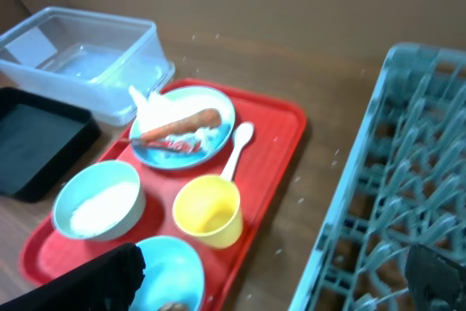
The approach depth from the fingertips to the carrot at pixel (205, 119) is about 0.369 m.
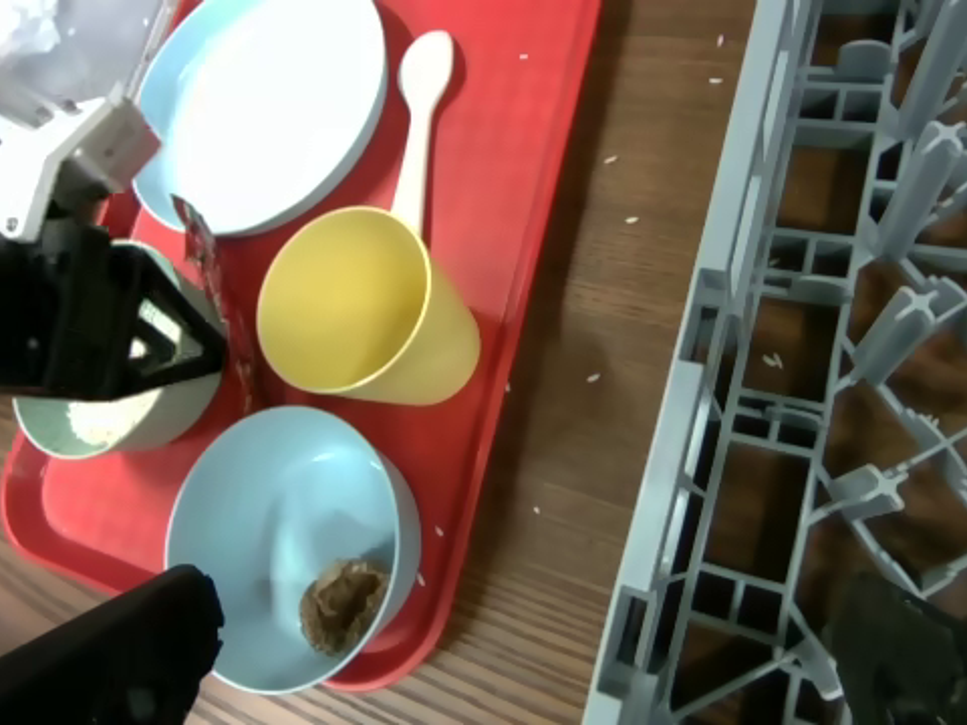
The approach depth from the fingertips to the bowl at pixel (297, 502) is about 0.193 m.
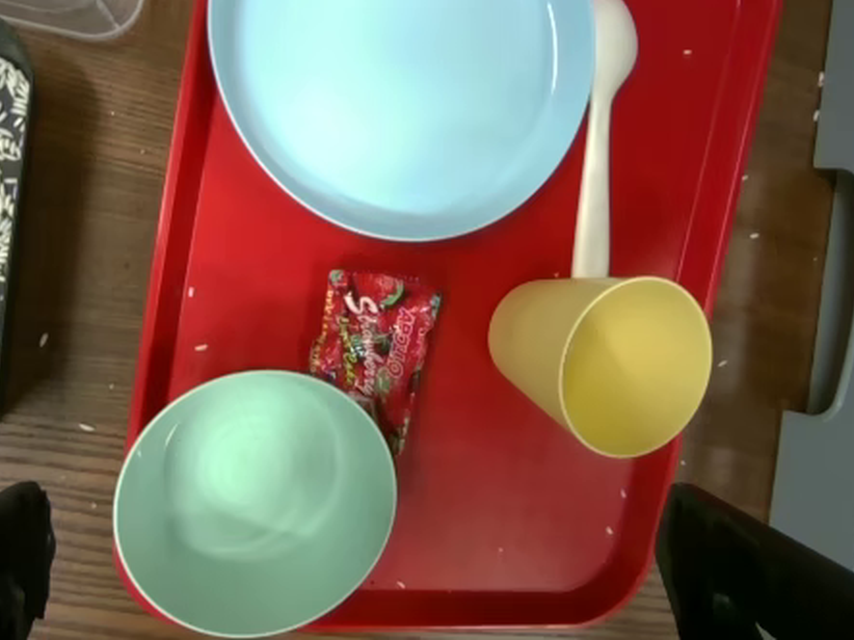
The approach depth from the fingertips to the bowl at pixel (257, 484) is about 0.165 m.
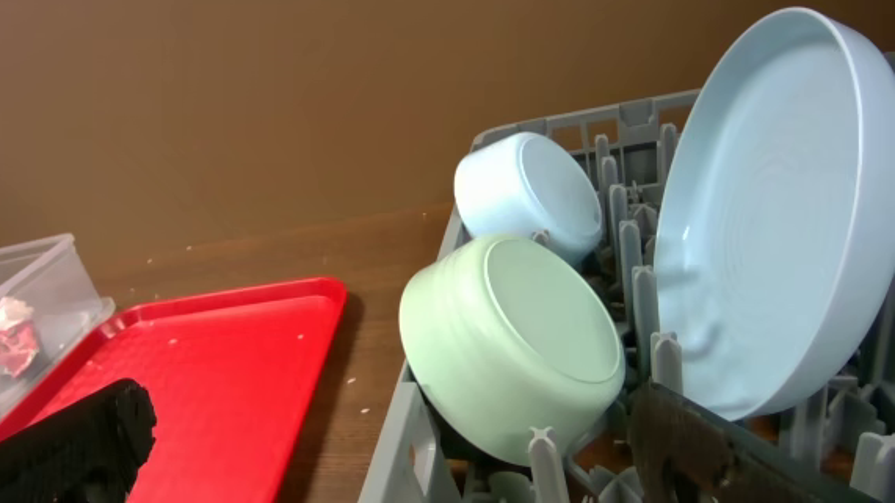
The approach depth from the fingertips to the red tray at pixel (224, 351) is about 0.302 m.
